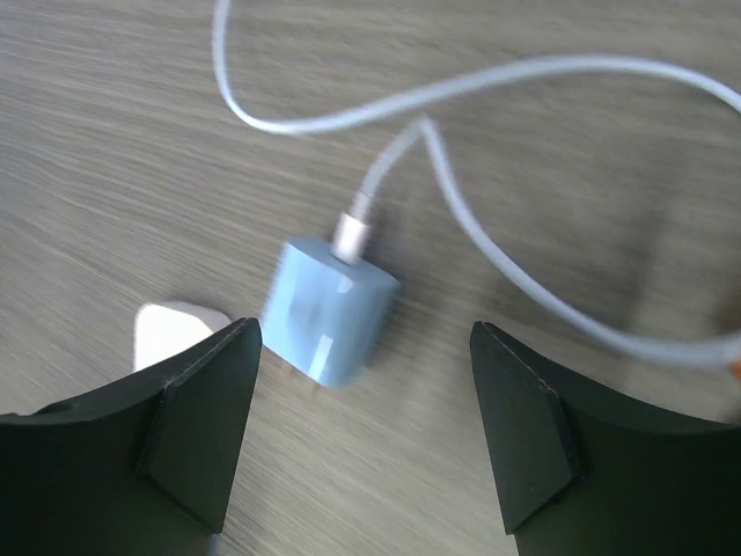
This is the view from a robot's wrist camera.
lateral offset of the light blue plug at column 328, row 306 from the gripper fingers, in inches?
0.5 in to the left.
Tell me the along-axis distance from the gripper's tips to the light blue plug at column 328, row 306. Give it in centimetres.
1.3 cm.
